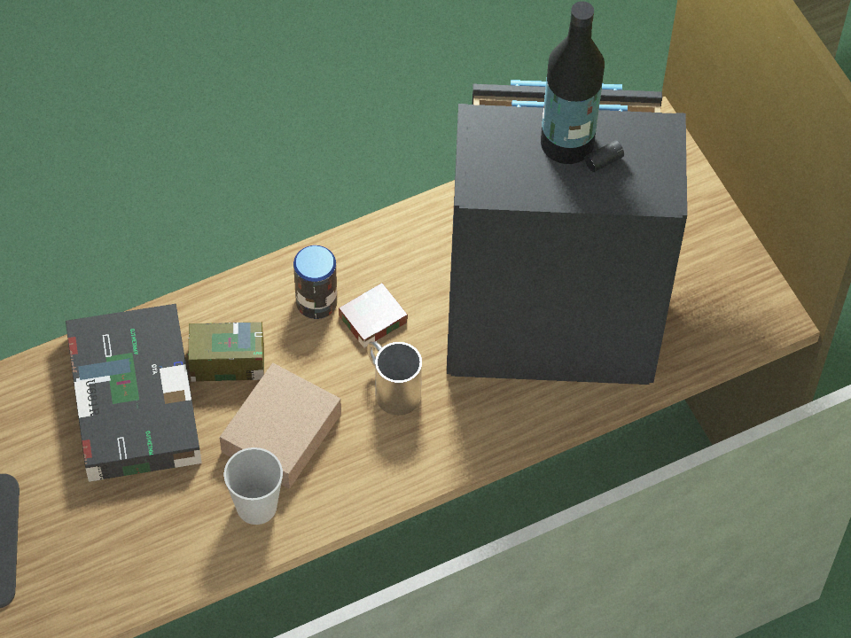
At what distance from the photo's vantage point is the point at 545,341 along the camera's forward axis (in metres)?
3.640

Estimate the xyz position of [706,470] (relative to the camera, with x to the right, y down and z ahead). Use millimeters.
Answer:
(415, 225, 3552)

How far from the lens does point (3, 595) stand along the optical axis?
353.5cm

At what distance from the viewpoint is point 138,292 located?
462.3cm

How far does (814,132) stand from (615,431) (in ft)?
3.593

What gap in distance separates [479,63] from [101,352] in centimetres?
147.8

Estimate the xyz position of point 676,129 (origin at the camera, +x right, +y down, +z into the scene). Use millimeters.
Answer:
(356, -268, 3404)

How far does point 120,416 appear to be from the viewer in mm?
3640

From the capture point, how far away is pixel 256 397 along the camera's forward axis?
3663 mm

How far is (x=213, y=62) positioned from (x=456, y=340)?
1.455 metres

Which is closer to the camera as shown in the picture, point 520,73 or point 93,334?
point 93,334

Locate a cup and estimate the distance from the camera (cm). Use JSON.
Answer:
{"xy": [254, 484], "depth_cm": 362.5}

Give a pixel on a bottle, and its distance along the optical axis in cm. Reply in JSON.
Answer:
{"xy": [573, 91], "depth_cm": 322.3}

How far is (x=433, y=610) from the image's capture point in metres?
3.508

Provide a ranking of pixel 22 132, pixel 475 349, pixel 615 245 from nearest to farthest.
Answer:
pixel 615 245 < pixel 475 349 < pixel 22 132

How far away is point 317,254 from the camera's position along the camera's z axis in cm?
371.1

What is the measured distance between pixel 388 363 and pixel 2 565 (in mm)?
659

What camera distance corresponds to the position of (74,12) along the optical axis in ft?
16.282

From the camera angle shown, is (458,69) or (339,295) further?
(458,69)
